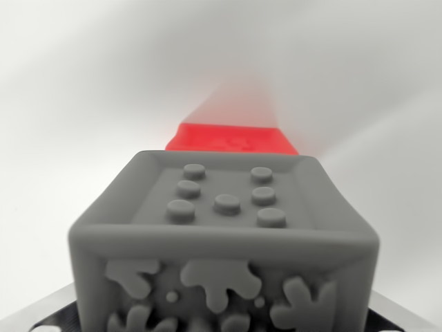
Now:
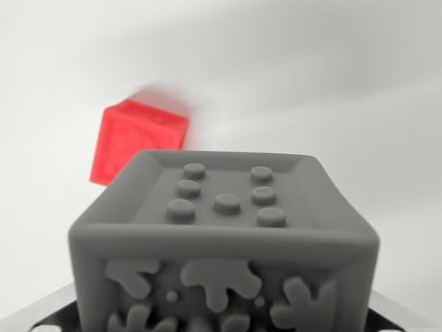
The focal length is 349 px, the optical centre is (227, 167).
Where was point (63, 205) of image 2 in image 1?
hidden
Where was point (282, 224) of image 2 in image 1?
on the gripper
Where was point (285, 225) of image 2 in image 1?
on the gripper
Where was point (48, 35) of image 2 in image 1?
[52, 57]
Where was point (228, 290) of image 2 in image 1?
on the gripper
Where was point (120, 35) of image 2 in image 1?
[156, 29]
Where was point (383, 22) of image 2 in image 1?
out of view
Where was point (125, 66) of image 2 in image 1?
[172, 74]
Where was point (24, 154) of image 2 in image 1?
[58, 234]
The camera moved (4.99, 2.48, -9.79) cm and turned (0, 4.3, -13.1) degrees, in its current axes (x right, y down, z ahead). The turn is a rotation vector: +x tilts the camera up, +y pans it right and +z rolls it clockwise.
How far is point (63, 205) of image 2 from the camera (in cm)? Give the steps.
Match in image 1: hidden, so can't triangulate
Depth ~ 31.1 cm
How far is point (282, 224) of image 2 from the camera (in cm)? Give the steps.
Match in image 1: it moves with the camera, so can't triangulate
Depth ~ 7.3 cm
